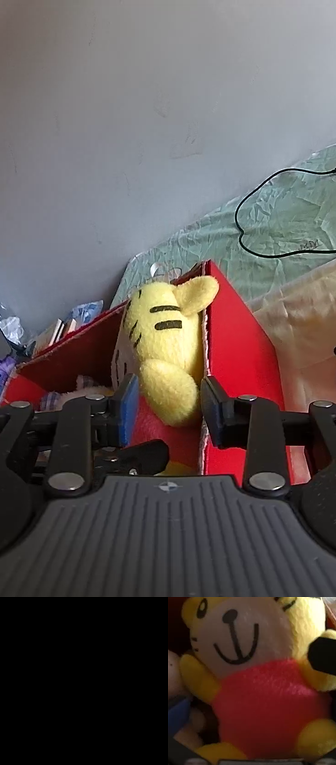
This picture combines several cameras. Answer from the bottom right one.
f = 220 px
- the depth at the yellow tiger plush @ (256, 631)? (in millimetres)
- It's roughly 140 millimetres from the lens.
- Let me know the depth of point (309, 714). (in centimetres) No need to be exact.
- Somewhere near 13 centimetres.
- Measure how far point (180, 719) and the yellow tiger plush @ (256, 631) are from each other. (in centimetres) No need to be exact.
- It's about 7 centimetres.
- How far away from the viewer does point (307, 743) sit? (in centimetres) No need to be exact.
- Close to 12 centimetres.
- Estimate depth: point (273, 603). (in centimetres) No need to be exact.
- That's 13 centimetres.
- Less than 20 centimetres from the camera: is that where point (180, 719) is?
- yes
